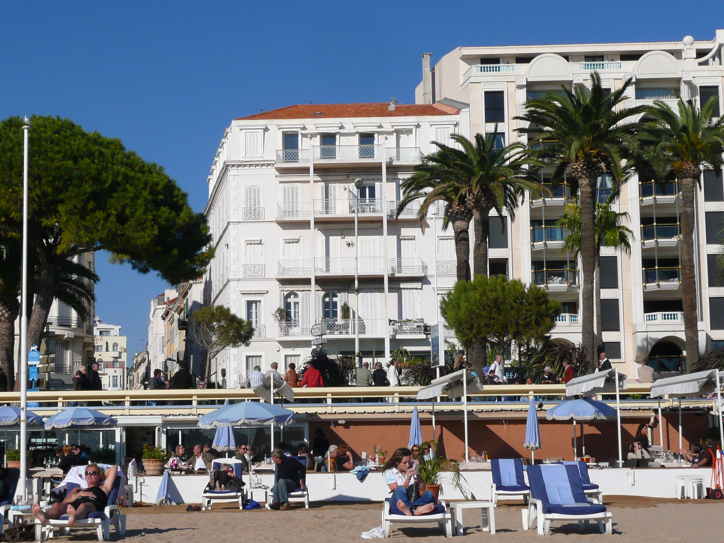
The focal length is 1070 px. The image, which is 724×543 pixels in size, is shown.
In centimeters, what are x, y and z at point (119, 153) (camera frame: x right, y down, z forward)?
(-852, -414, 3720)

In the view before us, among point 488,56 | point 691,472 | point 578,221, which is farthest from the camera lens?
point 488,56

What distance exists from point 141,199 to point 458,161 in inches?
434

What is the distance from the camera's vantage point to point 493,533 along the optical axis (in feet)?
46.0

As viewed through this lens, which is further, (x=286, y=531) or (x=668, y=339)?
(x=668, y=339)

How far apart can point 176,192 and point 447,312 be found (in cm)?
1137

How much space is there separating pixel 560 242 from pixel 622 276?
11.2 feet

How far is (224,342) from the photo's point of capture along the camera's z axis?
47.5 metres

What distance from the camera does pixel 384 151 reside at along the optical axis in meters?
50.7

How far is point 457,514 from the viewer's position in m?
14.2

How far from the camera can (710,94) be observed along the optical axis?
53018mm

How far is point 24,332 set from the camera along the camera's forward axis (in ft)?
58.5

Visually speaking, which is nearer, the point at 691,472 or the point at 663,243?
the point at 691,472

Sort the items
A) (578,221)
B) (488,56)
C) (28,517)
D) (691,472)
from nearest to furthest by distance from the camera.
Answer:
1. (28,517)
2. (691,472)
3. (578,221)
4. (488,56)

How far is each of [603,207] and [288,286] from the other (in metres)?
15.0

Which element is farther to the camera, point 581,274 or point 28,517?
point 581,274

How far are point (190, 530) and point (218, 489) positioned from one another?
4.51 m

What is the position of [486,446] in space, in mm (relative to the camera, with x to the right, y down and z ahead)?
(3143, 4445, 27132)

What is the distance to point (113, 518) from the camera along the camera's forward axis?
13777mm

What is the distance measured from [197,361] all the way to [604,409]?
143 feet

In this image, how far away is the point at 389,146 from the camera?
2055 inches

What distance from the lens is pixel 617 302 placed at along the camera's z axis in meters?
51.8

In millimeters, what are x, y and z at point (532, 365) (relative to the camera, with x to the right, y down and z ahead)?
(5942, 3284, 37527)
